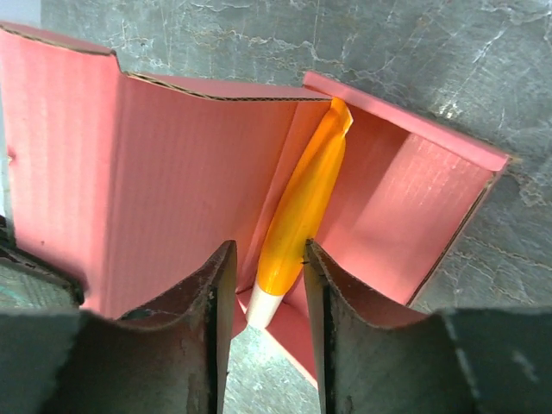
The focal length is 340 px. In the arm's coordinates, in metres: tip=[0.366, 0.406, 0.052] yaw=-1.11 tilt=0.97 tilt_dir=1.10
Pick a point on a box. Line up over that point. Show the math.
Box: pixel (172, 190)
Going straight down, the gripper lands at: (274, 247)
Offset right in the image ≈ 0.004 m
Offset up in the image ≈ 0.030 m
Image right, in the arm's axes = (cos(yaw), sin(yaw)) = (cos(-1.11), sin(-1.11)) = (0.445, -0.896)
Image up, in the arm's axes = (-sin(yaw), cos(yaw)) = (0.896, 0.445)
Move = offset right × image right + offset up × image up = 0.004 × (0.445, -0.896) + 0.030 × (0.896, 0.445) = (0.029, 0.010) m
New position = tip + move = (0.366, 0.406) + (0.029, 0.010) = (0.395, 0.416) m
Distance to move = √(0.029² + 0.010²) = 0.031 m
Lined up to begin with (within 0.02 m)? 0.031 ≥ 0.02, so no
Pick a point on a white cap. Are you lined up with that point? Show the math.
White cap: pixel (265, 308)
Going straight down, the gripper lands at: (274, 247)
Offset right in the image ≈ -0.010 m
Offset up in the image ≈ -0.034 m
Image right, in the arm's axes = (cos(yaw), sin(yaw)) = (cos(-1.11), sin(-1.11)) = (0.445, -0.896)
Image up, in the arm's axes = (-sin(yaw), cos(yaw)) = (0.896, 0.445)
Move = offset right × image right + offset up × image up = -0.010 × (0.445, -0.896) + (-0.034) × (0.896, 0.445) = (-0.035, -0.006) m
New position = tip + move = (0.366, 0.406) + (-0.035, -0.006) = (0.331, 0.400) m
Distance to move = √((-0.035)² + (-0.006)²) = 0.036 m
Lined up (within 0.02 m)? 0.036 ≥ 0.02, so no
